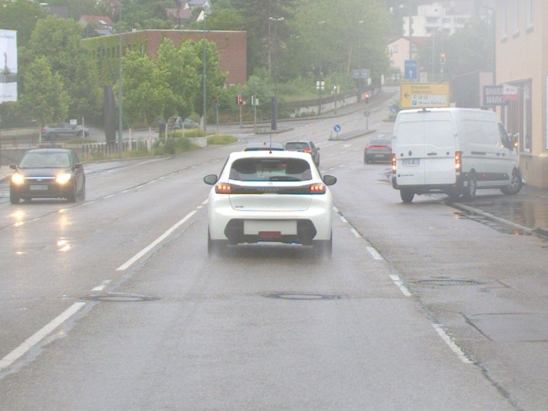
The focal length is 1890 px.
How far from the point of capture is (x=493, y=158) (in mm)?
51019

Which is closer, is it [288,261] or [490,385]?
[490,385]

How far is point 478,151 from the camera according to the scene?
50.0 metres

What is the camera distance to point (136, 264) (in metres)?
23.4

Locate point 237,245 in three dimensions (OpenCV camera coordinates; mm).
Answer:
(-474, 514, 24470)

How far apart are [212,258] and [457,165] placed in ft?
85.8

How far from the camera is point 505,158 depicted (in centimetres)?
5197

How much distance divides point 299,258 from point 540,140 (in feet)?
126

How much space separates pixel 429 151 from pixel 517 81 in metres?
15.4

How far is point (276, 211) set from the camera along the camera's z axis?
24.6 m

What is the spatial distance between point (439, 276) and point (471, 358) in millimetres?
8115

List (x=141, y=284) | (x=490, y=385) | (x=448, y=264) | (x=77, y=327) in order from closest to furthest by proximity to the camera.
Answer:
(x=490, y=385)
(x=77, y=327)
(x=141, y=284)
(x=448, y=264)

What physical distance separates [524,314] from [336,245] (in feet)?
25.0

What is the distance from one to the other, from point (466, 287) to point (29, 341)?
655cm

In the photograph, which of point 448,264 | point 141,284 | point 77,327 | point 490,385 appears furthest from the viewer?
point 448,264

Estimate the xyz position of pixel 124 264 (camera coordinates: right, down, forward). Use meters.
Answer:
(-1.86, 0.73, 23.45)

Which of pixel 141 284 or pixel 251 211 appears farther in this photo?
pixel 251 211

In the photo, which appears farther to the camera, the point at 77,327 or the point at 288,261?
the point at 288,261

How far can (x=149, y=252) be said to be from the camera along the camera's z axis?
25712 millimetres

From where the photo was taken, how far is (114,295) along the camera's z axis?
19048 mm

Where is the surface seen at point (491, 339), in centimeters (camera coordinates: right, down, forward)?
(174, 107, 1513)

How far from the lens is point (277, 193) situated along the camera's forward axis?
24.6 metres

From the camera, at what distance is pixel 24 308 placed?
1765cm
